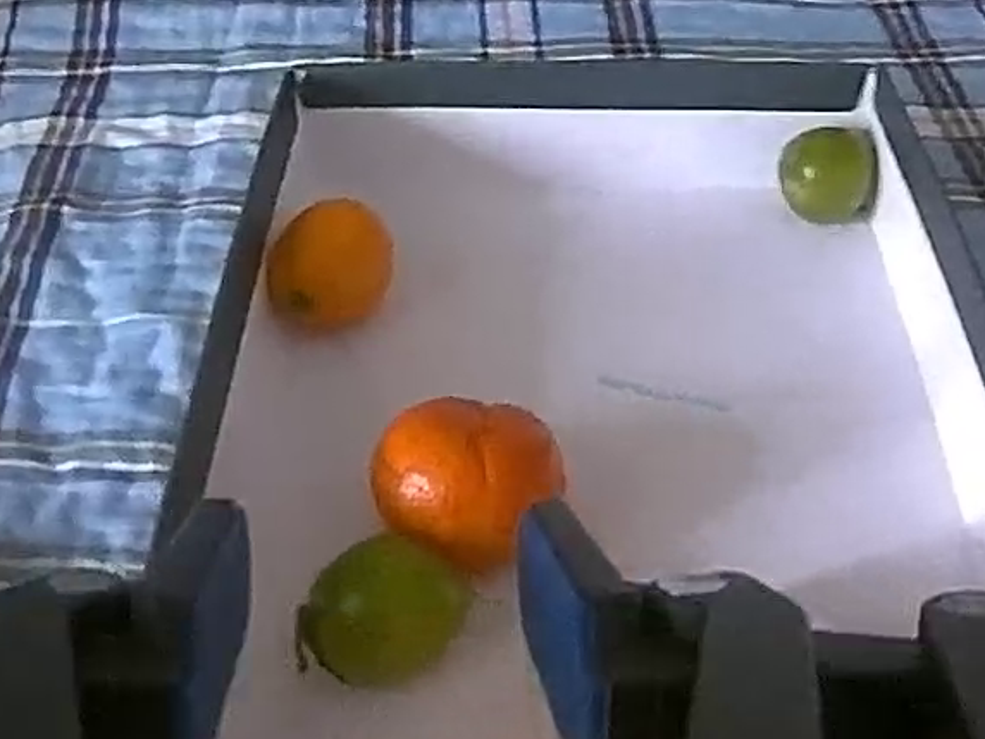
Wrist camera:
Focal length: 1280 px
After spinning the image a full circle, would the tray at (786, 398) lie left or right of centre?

right

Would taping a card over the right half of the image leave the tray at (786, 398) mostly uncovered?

no

